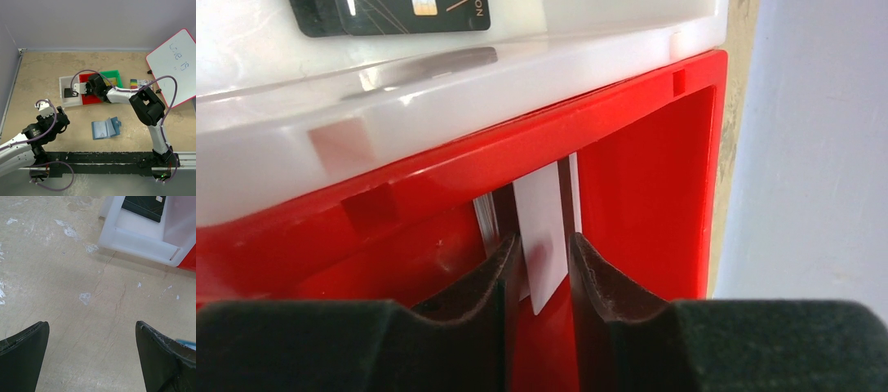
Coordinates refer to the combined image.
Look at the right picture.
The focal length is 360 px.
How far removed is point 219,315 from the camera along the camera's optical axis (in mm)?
33

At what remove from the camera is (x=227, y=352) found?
3.1 centimetres

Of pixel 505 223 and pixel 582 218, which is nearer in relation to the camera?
pixel 505 223

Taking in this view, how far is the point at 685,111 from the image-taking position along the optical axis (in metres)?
0.13

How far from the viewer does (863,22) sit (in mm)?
308

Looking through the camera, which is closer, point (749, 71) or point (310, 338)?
point (310, 338)

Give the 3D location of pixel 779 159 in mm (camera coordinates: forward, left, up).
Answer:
(382, -251, 46)

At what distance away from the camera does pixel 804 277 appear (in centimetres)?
39.4

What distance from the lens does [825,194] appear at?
1.179 ft

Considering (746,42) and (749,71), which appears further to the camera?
(749,71)

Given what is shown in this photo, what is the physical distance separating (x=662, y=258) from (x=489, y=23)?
0.13 metres

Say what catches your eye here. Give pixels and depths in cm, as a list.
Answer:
- red plastic bin (652, 163): 15.3 cm
- white plastic bin (441, 90): 5.5 cm
- pale thin rectangular card (543, 204): 16.6 cm

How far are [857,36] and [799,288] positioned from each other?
0.26m

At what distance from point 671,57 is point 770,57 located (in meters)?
0.34

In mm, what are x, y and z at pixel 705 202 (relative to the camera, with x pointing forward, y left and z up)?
(143, -63, 0)

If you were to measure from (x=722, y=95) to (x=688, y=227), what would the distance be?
0.06 meters

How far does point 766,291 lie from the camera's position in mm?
430

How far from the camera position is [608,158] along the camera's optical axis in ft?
0.56
